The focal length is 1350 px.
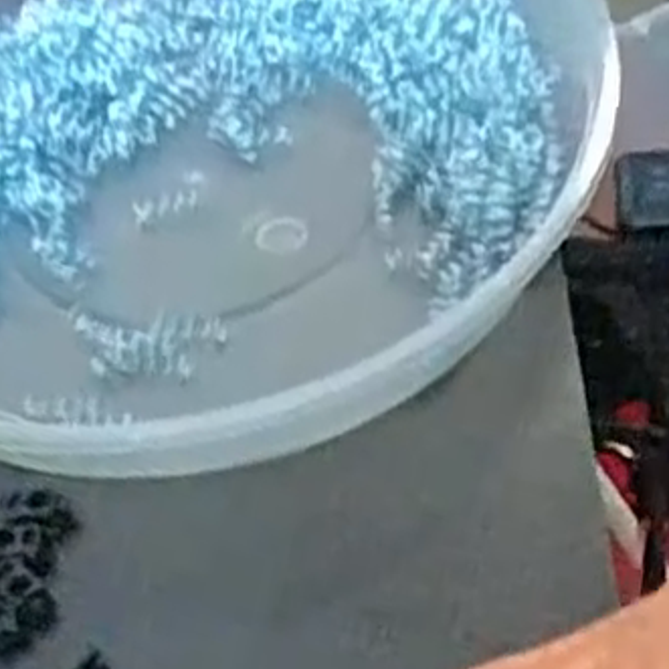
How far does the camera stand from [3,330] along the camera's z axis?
36.7 cm

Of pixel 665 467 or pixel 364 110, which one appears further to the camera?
pixel 665 467

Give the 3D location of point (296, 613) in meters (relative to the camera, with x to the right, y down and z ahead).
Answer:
(-0.009, 0.064, 0.308)

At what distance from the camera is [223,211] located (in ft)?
1.267

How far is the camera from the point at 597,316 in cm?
54.8

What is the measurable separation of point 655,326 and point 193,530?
0.274 metres

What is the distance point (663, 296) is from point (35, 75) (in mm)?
266

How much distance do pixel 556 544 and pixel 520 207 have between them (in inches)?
3.75

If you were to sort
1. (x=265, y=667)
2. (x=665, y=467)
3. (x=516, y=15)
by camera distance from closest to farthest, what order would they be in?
(x=265, y=667), (x=516, y=15), (x=665, y=467)

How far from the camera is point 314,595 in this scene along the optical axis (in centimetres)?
30.9

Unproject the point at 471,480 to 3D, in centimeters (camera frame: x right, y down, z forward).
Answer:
(3.3, 3.5, 32.1)

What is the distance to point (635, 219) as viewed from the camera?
2.049 feet

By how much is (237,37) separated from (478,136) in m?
0.093

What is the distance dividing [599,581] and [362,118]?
0.163m

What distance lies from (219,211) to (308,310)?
4.5cm

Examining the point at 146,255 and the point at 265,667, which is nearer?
the point at 265,667

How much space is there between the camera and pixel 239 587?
31.4cm

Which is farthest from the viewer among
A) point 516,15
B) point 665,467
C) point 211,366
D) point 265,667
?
point 665,467

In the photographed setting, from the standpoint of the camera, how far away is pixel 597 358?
0.518 m

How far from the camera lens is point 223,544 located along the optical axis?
0.321 m

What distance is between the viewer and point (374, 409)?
1.066ft

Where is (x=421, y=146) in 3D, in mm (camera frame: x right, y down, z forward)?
(24, -51, 382)
